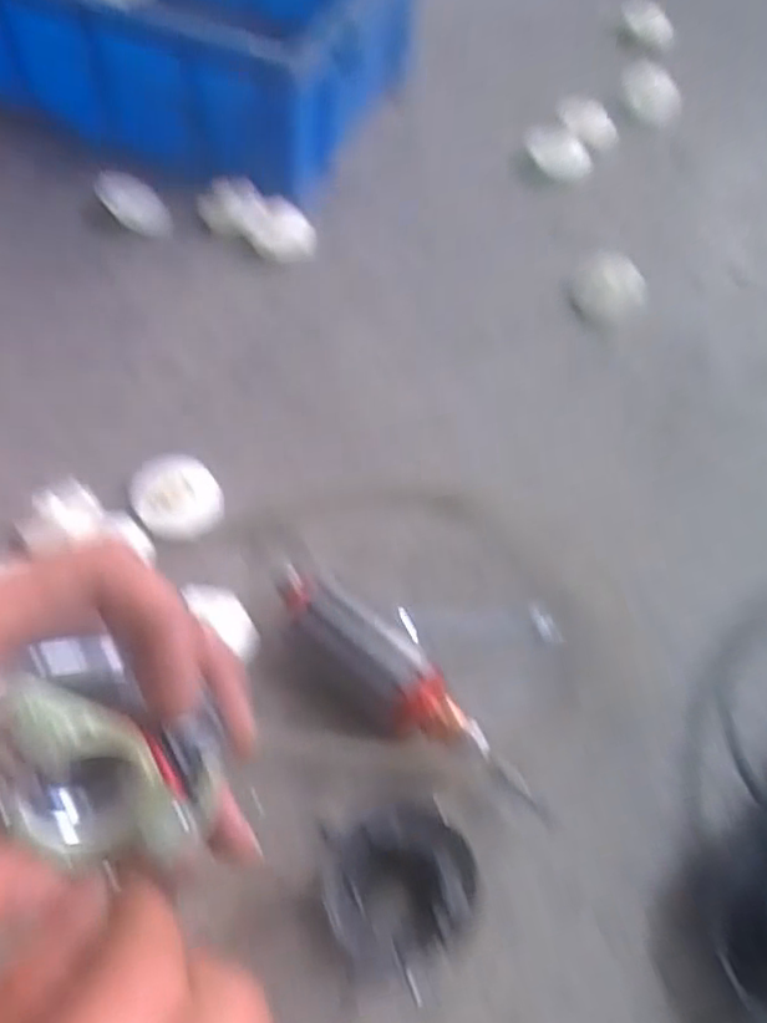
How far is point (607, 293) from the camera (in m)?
0.66
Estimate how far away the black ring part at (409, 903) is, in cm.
37.6
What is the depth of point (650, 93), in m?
0.81
